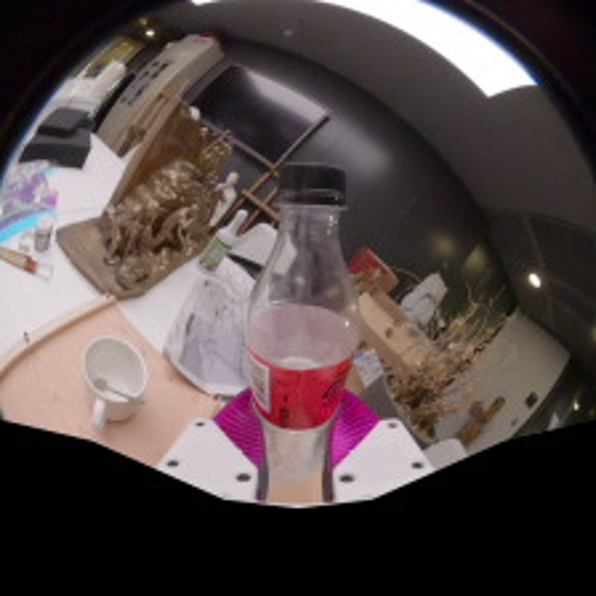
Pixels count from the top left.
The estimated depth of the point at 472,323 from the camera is 264.1 cm.
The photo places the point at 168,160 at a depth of 45.9 cm.
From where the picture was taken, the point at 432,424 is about 39.5 cm away.
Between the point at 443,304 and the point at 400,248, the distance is 105.1 cm.
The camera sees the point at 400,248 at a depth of 229.2 cm.
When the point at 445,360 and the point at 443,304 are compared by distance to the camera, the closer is the point at 445,360.
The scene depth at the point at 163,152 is 41.2 cm.
